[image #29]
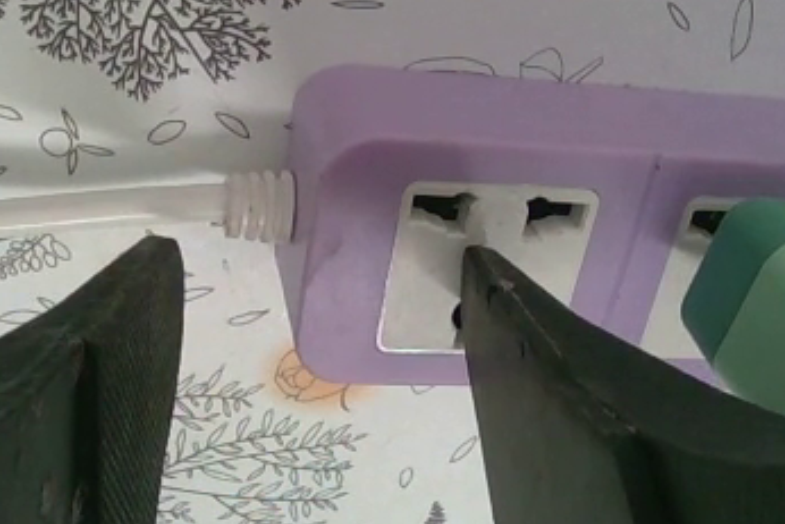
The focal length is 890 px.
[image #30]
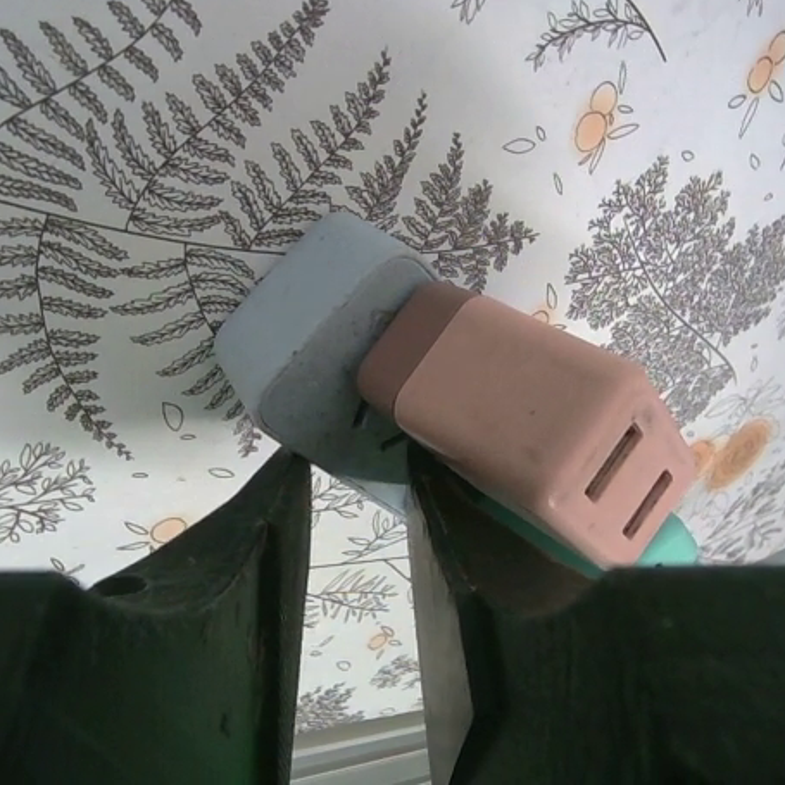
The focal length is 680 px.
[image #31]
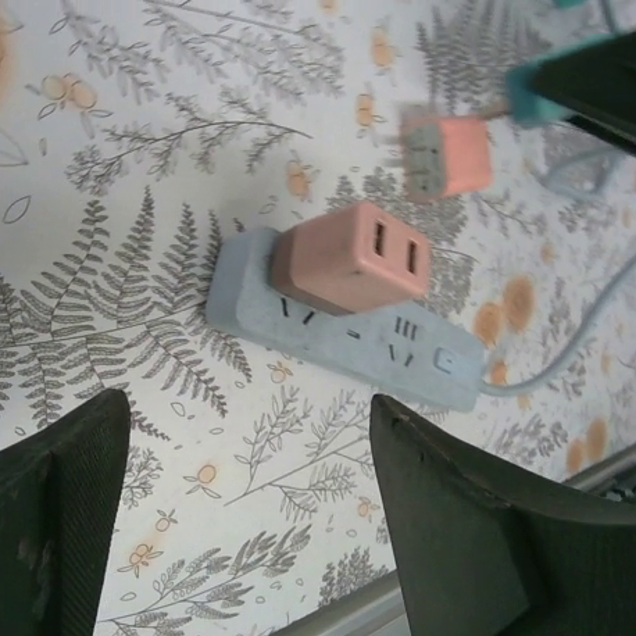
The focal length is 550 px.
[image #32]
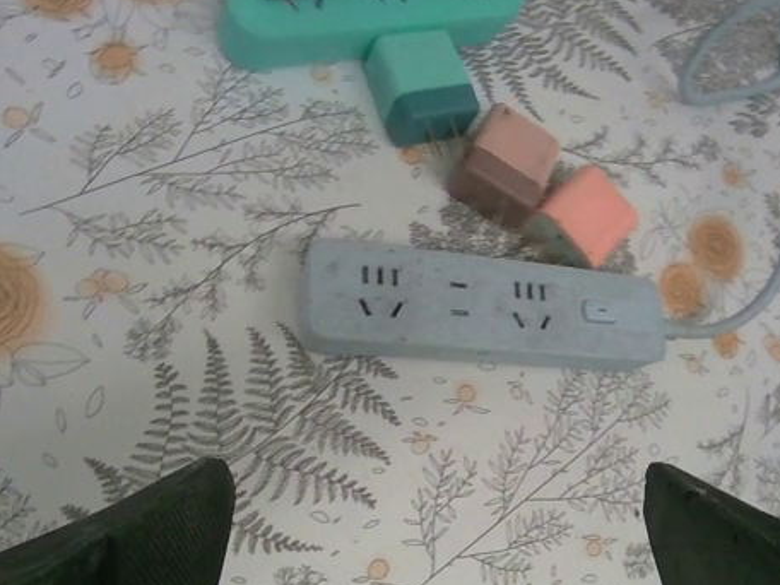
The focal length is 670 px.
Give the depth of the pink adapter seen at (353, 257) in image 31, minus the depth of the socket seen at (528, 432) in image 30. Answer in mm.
85 mm

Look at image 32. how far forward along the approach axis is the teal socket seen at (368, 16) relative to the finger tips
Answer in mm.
About 244 mm

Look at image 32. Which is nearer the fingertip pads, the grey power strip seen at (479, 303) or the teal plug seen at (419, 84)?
The grey power strip

